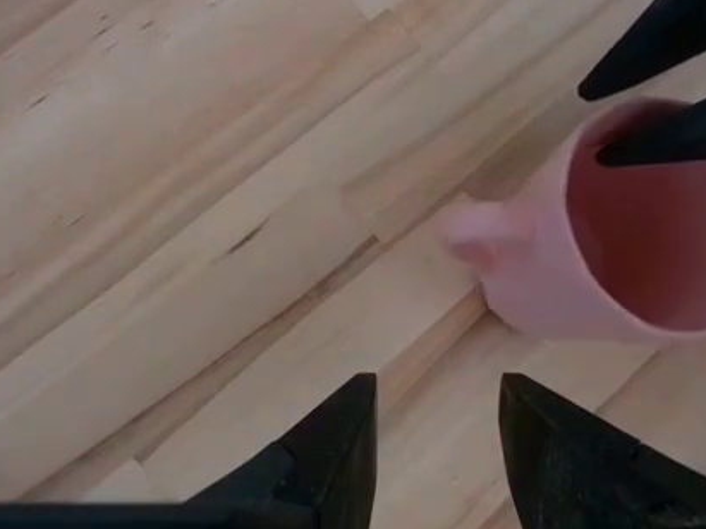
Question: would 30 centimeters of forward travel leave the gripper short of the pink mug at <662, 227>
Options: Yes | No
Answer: No

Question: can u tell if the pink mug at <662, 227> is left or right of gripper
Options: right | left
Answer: right

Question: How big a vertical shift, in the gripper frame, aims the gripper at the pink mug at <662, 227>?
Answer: Up: 0.6 centimeters

